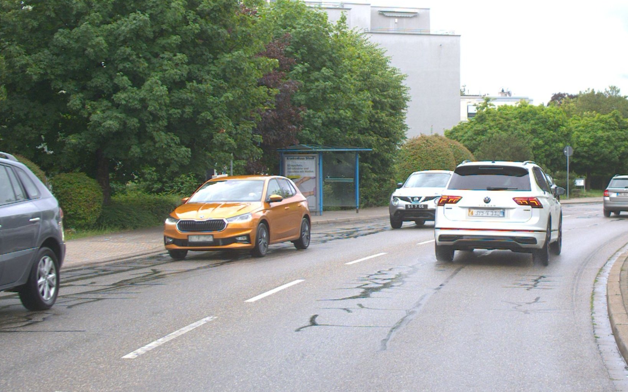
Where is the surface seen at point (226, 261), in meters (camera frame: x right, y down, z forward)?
(-1.47, 1.09, 21.96)

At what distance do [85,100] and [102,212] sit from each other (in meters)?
2.75

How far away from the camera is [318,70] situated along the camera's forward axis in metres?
48.5

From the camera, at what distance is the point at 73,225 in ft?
47.3

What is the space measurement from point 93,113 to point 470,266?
13733 millimetres

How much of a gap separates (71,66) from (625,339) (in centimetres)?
2178

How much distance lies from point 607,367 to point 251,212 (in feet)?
42.7

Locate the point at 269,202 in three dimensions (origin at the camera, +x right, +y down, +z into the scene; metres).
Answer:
(-0.80, 0.11, 23.51)

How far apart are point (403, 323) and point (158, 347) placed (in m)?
3.07

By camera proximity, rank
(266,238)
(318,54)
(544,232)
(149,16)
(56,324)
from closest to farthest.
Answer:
(56,324)
(544,232)
(266,238)
(149,16)
(318,54)

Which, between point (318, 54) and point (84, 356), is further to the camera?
point (318, 54)

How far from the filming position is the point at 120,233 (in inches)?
1194

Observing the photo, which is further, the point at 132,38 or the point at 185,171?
the point at 185,171

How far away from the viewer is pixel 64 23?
32.1m

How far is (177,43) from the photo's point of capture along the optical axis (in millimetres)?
32188

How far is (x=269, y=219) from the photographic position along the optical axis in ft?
75.2

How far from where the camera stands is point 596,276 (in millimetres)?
19323

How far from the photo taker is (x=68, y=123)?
119 ft

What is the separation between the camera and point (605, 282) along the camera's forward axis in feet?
60.5

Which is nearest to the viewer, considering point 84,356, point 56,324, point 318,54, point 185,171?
point 84,356

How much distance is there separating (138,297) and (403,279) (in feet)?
13.8

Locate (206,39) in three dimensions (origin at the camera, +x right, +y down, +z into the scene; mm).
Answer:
(-2864, -4163, 35140)

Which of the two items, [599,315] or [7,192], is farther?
[599,315]
